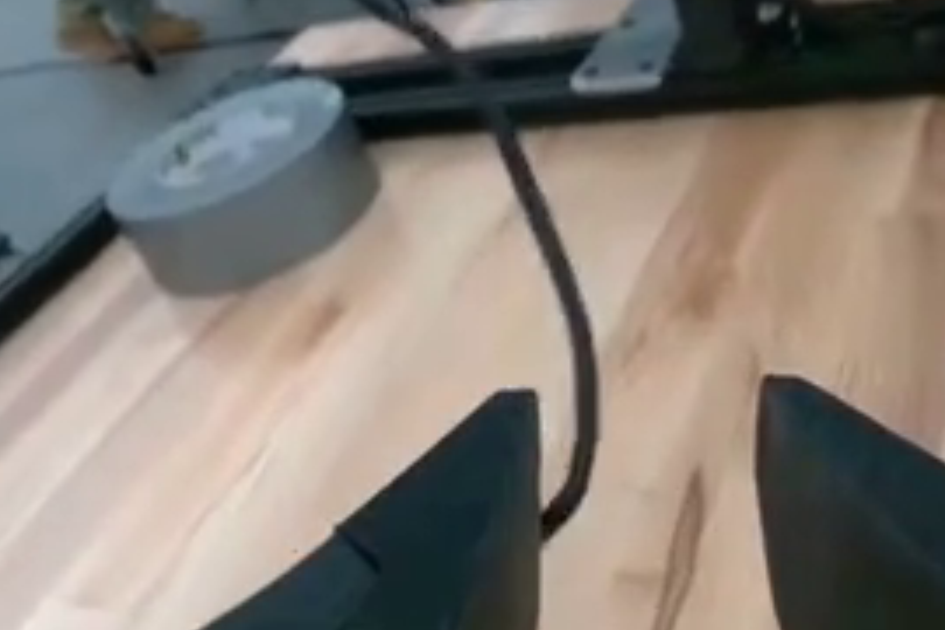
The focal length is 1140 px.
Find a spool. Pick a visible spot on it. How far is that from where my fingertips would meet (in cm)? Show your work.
Where the fingertips would meet: pixel (663, 440), depth ≈ 11.0 cm
Spool: pixel (243, 190), depth ≈ 55.2 cm
Forward = object depth - fingertip depth = 55.2 - 11.0 = 44.2 cm
Right of the fingertips ≈ -16.3 cm
Down from the fingertips ≈ -4.4 cm
Distance = sqrt(forward^2 + right^2 + down^2) = sqrt(44.2^2 + (-16.3)^2 + (-4.4)^2) = 47.3 cm
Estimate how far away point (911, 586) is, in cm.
7.5
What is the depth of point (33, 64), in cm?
378.5
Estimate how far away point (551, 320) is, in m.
0.466
